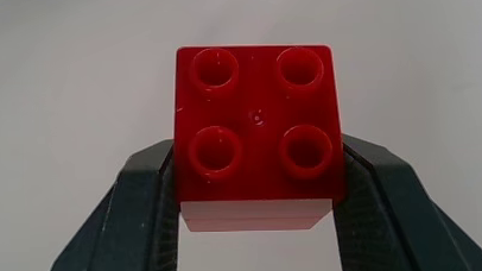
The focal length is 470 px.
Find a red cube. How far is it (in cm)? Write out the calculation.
Location: (258, 130)
Edge pixels: (174, 139), (341, 135)
Size in the image = sqrt((341 - 174)^2 + (139 - 135)^2) = 167 px
Actual size ≈ 3.1 cm
Depth = focal length * actual size / size in the image = 470 * 3.1 / 167 = 8.7 cm
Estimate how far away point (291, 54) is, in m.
0.091
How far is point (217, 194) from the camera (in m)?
0.084
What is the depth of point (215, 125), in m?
0.088
